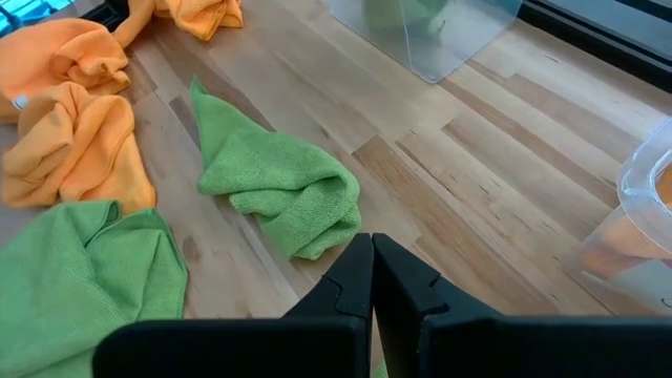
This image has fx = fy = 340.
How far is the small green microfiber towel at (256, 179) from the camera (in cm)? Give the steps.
Real size ≈ 9.9 cm
Opposite edges: (235, 209), (289, 136)
Size in the image = √((289 - 235)² + (209 - 136)²) = 91 px
Distance = focal length · real size / size in the image = 340 · 9.9 / 91 = 37.0 cm
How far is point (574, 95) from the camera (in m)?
0.356
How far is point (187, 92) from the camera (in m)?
0.475
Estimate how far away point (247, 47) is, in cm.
49.3
